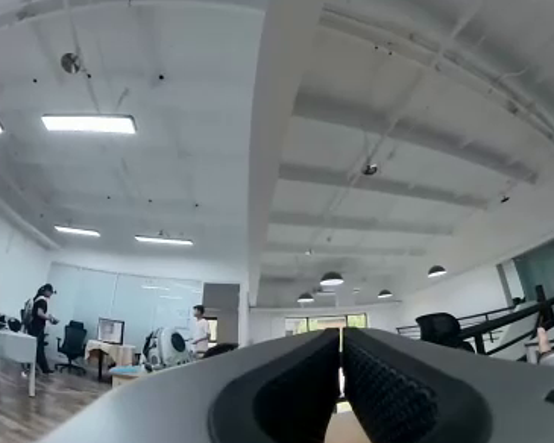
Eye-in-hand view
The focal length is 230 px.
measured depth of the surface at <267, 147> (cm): 141
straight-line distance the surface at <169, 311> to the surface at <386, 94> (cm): 623
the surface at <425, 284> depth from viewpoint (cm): 591
